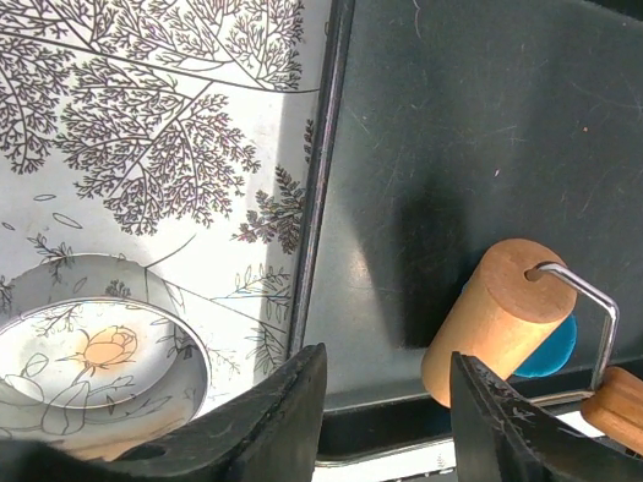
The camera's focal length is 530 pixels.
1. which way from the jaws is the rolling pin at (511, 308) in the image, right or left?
Right
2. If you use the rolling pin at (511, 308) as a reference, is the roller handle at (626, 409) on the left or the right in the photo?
Right
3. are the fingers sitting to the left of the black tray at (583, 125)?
Yes
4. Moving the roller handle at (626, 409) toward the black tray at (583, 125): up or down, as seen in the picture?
Up
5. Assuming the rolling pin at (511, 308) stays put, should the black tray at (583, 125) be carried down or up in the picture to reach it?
Down
